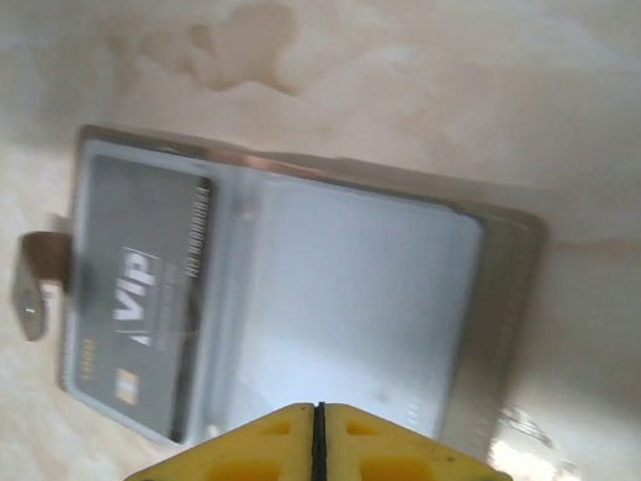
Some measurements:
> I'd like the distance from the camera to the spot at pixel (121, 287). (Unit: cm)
16.1
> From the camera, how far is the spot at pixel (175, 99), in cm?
15.7
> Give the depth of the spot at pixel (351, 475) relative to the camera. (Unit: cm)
6.6
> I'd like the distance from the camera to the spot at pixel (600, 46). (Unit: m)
0.105
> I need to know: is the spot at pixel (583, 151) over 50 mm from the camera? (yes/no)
Yes.
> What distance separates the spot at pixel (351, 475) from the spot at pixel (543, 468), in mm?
74
